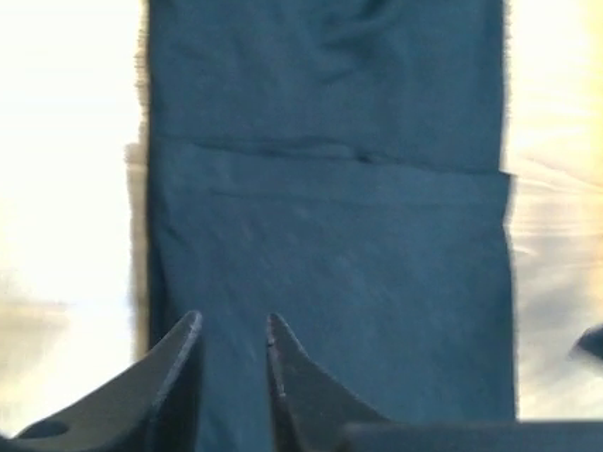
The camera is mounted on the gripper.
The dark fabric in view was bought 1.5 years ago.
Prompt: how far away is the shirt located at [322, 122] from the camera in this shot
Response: The camera depth at the shirt located at [322, 122] is 10.8 inches.

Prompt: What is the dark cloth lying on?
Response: The dark cloth is lying on a pale, light-coloured surface.

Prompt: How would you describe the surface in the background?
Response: A bright, pale, wood-like surface

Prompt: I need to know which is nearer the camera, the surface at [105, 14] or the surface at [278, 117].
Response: Of the surface at [105, 14] and the surface at [278, 117], the one in front from the camera's view is the surface at [105, 14].

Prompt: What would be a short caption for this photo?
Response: Gripper above dark folded fabric

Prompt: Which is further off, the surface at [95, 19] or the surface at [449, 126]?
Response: Measured from the camera, the farther of the surface at [95, 19] and the surface at [449, 126] is the surface at [449, 126].

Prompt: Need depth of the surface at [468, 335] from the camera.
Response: The range from the camera to the surface at [468, 335] is 13.8 inches.

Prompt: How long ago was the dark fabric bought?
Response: 1.5 years ago

